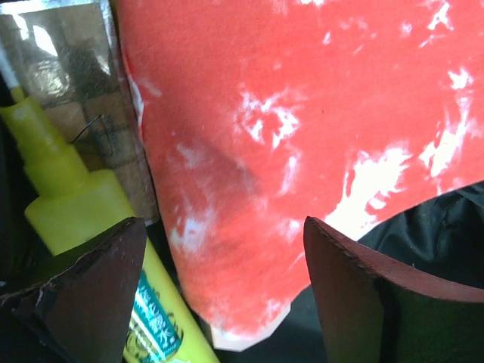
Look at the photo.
The horizontal offset in the image from the tool tip to the bottle at (x=76, y=203) is 7 centimetres to the left.
Straight-line range from the fingertips to the silvery packet at (x=76, y=82): 10 centimetres.
The z-distance from the camera to the bottle at (x=76, y=203) is 15 centimetres.
